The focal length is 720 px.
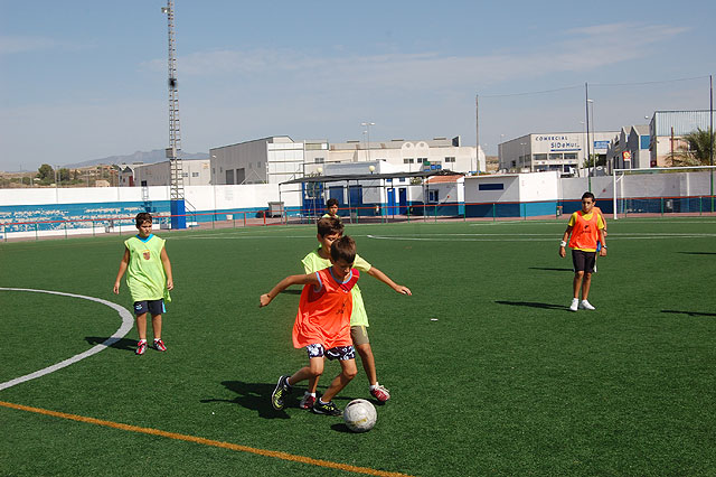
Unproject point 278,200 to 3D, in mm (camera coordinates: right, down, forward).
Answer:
(-7543, -3534, 67938)

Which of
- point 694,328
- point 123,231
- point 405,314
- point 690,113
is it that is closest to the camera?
point 694,328

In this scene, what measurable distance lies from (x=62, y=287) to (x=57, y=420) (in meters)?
11.1

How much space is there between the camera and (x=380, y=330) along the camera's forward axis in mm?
10227

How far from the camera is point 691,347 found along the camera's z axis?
8500 mm

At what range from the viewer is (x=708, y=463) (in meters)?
4.98

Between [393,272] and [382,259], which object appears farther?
[382,259]

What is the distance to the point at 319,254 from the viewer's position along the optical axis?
6797 millimetres

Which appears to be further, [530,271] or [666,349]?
[530,271]

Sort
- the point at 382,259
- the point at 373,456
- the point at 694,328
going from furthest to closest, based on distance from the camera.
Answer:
the point at 382,259 > the point at 694,328 > the point at 373,456

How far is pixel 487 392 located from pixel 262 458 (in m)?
2.49

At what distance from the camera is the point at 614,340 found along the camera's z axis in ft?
29.6

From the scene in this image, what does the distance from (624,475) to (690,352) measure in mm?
4007

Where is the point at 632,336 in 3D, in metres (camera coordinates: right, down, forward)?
(3.52, 1.26, 9.24)

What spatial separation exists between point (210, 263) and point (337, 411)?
16.1 m

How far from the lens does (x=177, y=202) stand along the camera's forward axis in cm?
5612

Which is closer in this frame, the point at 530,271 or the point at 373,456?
the point at 373,456

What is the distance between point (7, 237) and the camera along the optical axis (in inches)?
1836

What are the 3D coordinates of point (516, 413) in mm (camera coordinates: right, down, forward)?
(1363, 1508, 6203)

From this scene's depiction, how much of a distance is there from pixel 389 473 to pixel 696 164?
189 ft

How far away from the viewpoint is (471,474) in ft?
16.2

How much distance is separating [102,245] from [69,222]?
14.3 metres

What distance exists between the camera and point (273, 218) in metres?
63.3
